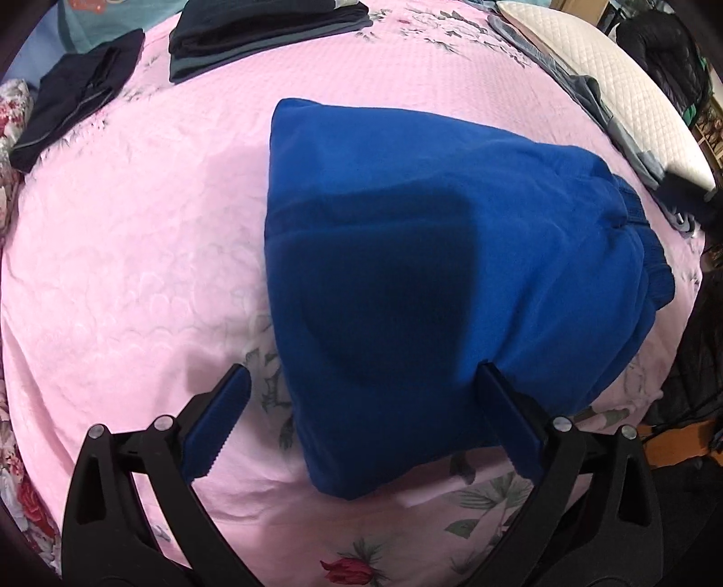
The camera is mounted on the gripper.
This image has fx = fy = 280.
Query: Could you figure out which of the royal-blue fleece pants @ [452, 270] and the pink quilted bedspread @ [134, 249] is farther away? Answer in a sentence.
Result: The pink quilted bedspread is further.
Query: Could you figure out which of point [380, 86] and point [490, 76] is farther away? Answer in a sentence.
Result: Point [490, 76] is further.
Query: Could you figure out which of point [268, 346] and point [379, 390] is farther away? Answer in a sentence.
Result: Point [268, 346] is further.
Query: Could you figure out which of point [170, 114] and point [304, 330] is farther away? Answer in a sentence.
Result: Point [170, 114] is further.
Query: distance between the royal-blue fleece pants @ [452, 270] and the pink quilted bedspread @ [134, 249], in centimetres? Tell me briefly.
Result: Approximately 20.1 cm.
